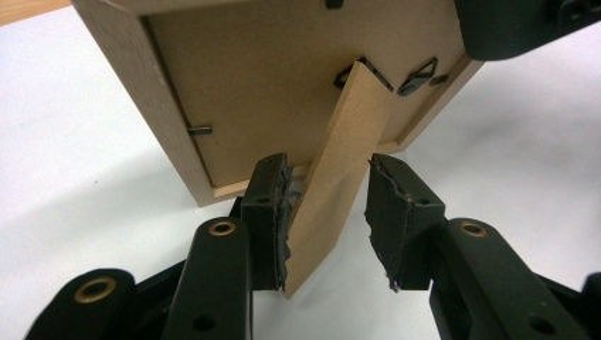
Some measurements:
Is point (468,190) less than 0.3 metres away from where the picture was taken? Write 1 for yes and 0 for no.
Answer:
1
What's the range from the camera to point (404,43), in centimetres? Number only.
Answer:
10.9
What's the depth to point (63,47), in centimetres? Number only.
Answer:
22.2
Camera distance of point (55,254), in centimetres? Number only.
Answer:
13.8
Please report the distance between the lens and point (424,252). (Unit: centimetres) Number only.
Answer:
6.6
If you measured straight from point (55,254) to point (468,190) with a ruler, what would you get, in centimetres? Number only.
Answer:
20.8
